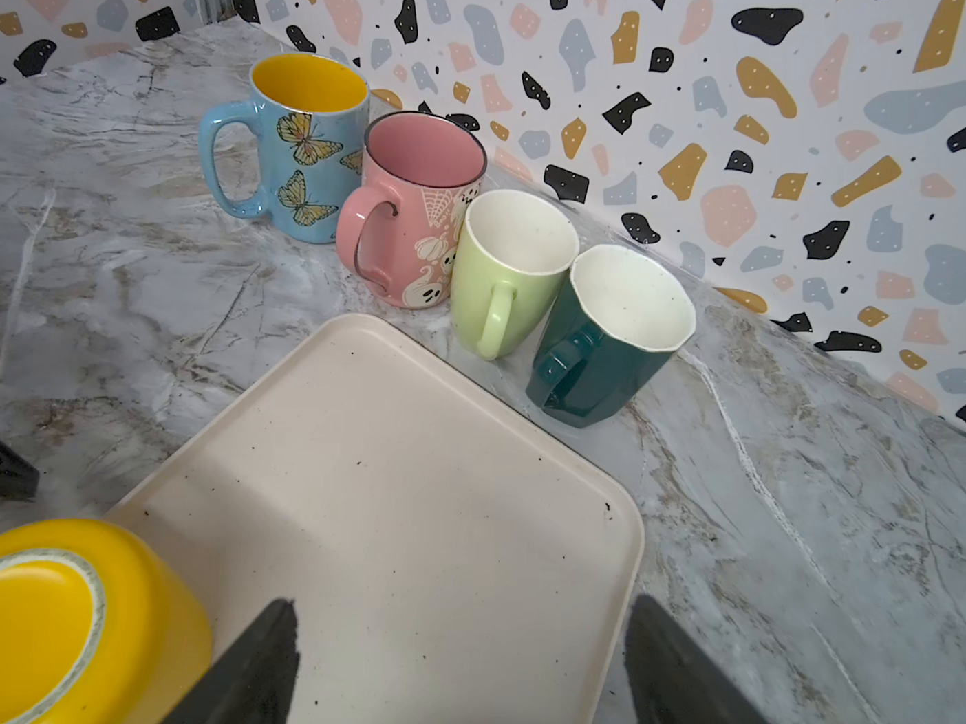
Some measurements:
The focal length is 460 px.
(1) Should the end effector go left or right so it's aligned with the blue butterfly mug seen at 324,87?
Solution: left
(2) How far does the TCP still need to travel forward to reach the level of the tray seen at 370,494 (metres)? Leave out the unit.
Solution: 0.167
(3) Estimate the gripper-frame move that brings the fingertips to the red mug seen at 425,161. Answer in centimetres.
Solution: left 2.5, then up 5.1, then forward 33.0
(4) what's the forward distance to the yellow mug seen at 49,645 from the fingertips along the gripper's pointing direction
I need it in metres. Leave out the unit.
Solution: 0.041
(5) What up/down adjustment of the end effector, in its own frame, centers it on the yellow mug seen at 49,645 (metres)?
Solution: down 0.068
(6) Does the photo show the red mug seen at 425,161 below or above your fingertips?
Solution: above
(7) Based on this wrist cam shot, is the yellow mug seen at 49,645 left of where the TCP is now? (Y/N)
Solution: Y
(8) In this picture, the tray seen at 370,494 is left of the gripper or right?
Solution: left
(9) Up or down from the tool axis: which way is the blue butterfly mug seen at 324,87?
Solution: up
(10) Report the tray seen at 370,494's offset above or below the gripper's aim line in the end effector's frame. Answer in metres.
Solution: down 0.120
